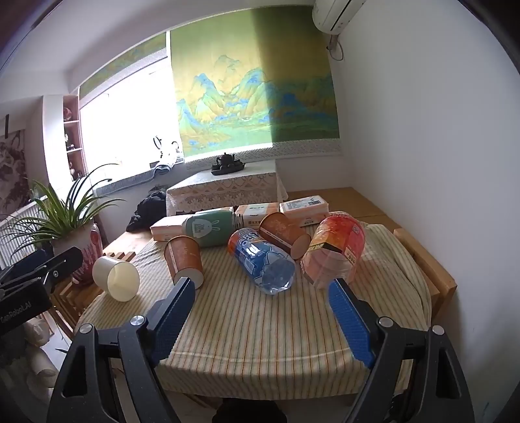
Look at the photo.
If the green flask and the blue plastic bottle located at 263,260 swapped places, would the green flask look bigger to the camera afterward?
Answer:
yes
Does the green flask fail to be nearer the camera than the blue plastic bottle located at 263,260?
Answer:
yes
